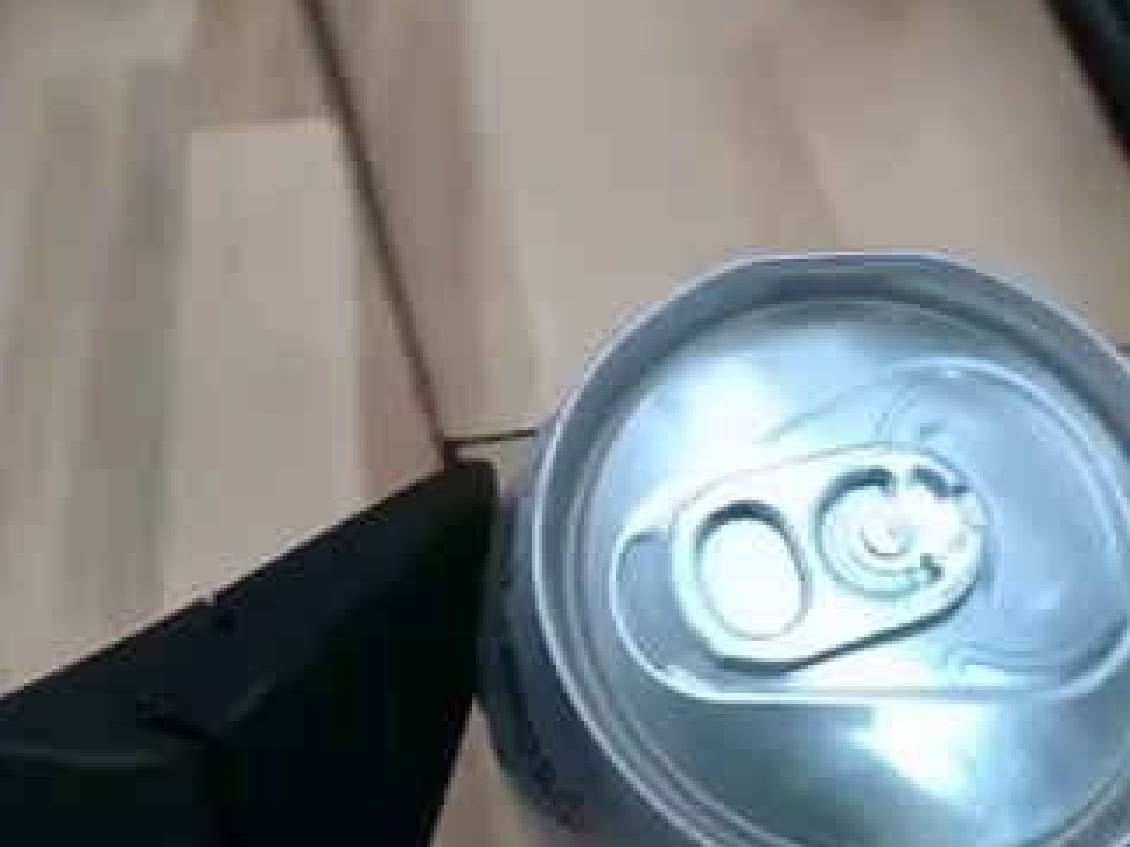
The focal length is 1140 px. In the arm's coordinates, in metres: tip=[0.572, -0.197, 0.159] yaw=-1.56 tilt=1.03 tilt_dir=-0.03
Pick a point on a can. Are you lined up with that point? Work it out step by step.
Can: at (855, 586)
Where the gripper would land, going straight down: (846, 514)
Offset right in the image: about -0.003 m
Offset up in the image: about -0.015 m
Image right, in the arm's axes = (cos(yaw), sin(yaw)) = (cos(-1.56), sin(-1.56)) = (0.011, -1.000)
Image up, in the arm's axes = (-sin(yaw), cos(yaw)) = (1.000, 0.011)
Move = offset right * image right + offset up * image up = -0.003 * (0.011, -1.000) + (-0.015) * (1.000, 0.011) = (-0.015, 0.003) m
New position = tip + move = (0.572, -0.197) + (-0.015, 0.003) = (0.557, -0.194) m
Length of the move = sqrt((-0.015)^2 + 0.003^2) = 0.015 m
Lined up (within 0.02 m)? 0.015 < 0.02, so yes
